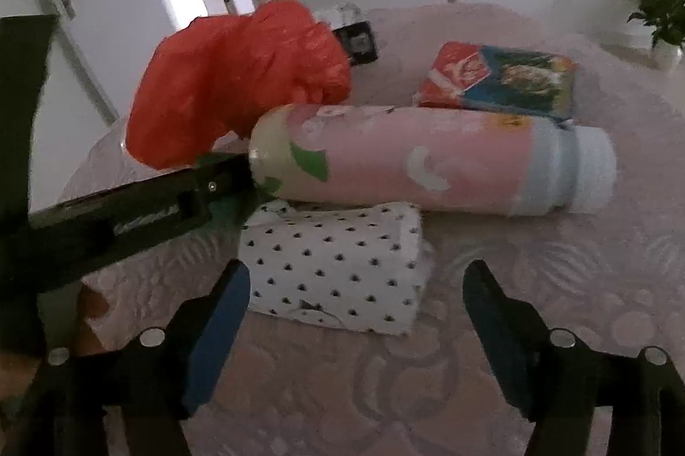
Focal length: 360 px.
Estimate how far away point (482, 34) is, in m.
0.288
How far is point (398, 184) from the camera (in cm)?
15.1
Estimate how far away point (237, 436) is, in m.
0.117
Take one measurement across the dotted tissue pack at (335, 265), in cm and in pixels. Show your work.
Actual size: about 5.4 cm
Edge pixels: (334, 328), (336, 210)
Size in the image = sqrt((336 - 334)^2 + (328 - 210)^2) = 118 px
